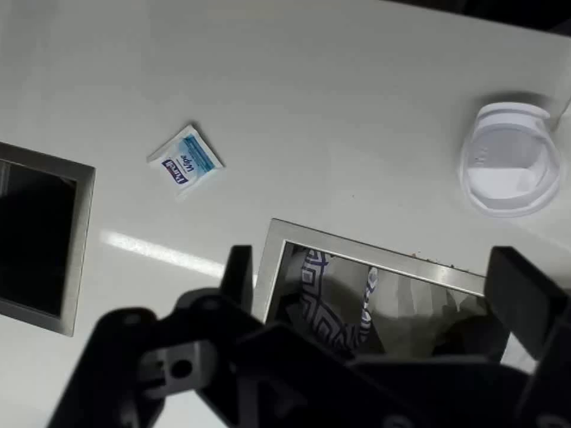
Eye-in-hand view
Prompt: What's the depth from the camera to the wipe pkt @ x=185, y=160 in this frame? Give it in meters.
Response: ~0.415 meters

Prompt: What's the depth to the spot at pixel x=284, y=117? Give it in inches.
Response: ~15.4 inches

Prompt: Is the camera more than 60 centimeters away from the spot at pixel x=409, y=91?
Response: no

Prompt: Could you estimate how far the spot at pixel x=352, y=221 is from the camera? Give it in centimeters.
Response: ~39.4 centimeters

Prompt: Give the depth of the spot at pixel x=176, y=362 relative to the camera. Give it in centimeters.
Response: ~11.3 centimeters

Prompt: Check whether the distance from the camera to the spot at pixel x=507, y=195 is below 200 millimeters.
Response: no

